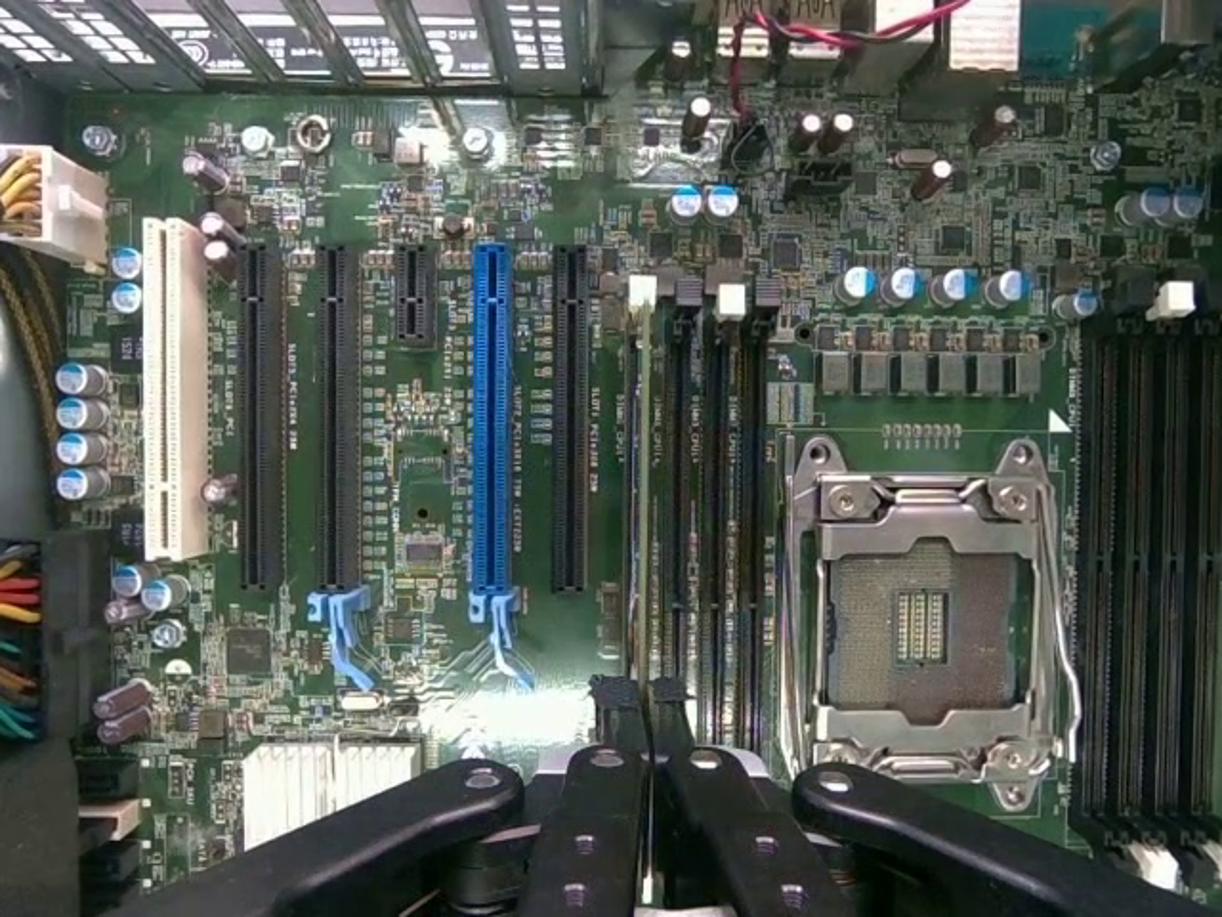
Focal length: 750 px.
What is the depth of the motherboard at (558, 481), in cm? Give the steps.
Real size ≈ 27.9 cm
Opposite edges: (62, 492), (1098, 470)
Size in pixels = √((1098 − 62)² + (492 − 470)²) = 1036 px
Distance from the camera = focal length × real size / size in pixels = 750 × 27.9 / 1036 = 20.2 cm
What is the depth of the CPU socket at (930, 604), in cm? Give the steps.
Real size ≈ 8.4 cm
Opposite edges: (927, 780), (933, 475)
Size in pixels = √((933 − 927)² + (780 − 475)²) = 305 px
Distance from the camera = focal length × real size / size in pixels = 750 × 8.4 / 305 = 20.7 cm
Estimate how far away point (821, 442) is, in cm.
20.6
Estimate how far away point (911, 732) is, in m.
0.203
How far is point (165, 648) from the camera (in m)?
0.204
